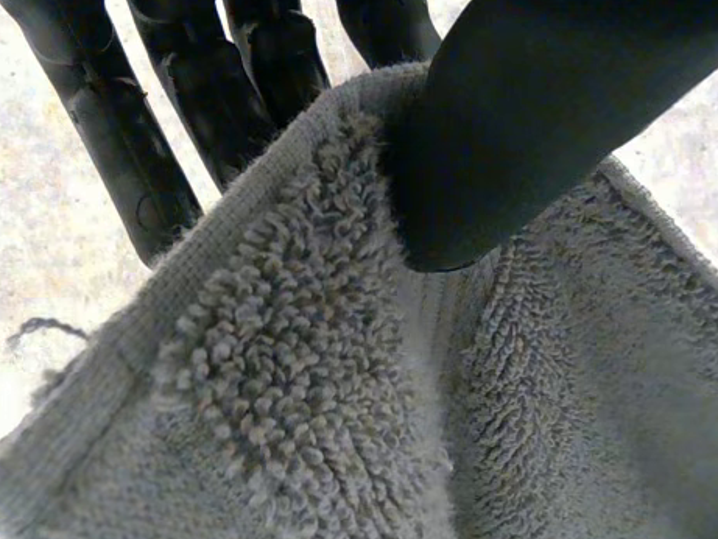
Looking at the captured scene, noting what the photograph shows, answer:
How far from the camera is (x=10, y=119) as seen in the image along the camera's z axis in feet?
2.01

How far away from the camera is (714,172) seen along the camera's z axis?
0.81 metres

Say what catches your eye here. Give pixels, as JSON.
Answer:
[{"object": "towel", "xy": [318, 452]}]

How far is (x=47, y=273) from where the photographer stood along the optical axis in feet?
2.06

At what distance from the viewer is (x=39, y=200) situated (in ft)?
2.04

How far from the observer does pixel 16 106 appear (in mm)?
614

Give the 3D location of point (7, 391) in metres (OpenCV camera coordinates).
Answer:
(-0.364, 0.127, 0.625)

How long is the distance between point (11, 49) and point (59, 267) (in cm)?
22.9

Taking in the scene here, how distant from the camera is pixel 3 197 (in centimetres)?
61.6

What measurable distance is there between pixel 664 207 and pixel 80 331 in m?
0.71

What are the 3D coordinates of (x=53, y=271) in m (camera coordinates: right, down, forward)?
(-0.318, 0.002, 0.630)

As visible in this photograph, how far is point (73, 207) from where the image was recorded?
0.63 meters

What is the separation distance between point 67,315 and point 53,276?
0.142 feet

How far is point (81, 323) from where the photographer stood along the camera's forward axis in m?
0.64
